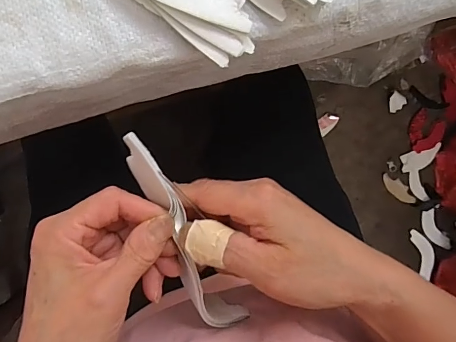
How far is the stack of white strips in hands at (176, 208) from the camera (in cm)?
23.4
